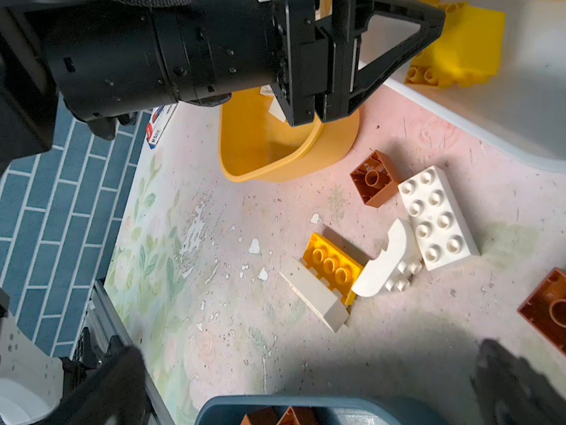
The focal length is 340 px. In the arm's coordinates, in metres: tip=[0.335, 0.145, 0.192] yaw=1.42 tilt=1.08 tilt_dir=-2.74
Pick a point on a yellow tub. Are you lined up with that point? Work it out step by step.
Yellow tub: pixel (323, 141)
Where the gripper would land if lowered vertically: (497, 330)
Offset right in the image ≈ -0.094 m
Offset up in the image ≈ 0.137 m
Image right, in the arm's axes = (cos(yaw), sin(yaw)) = (cos(1.42), sin(1.42)) = (0.150, 0.989)
Image up, in the arm's axes = (-sin(yaw), cos(yaw)) = (-0.989, 0.150)
Move = offset right × image right + offset up × image up = -0.094 × (0.150, 0.989) + 0.137 × (-0.989, 0.150) = (-0.150, -0.072) m
Target = tip + move = (0.335, 0.145) + (-0.150, -0.072) = (0.185, 0.073) m
Distance to move = √((-0.150)² + (-0.072)²) = 0.166 m
Lined up (within 0.02 m)? 0.166 ≥ 0.02, so no
